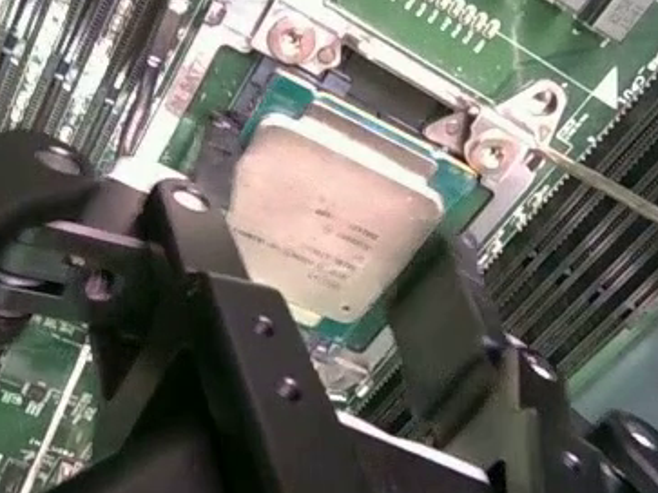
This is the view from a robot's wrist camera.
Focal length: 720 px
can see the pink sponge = no
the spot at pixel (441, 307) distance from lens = 14.1 centimetres
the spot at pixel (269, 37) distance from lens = 12.9 centimetres
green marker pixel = can't see any green marker
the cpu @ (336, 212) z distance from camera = 14.7 centimetres
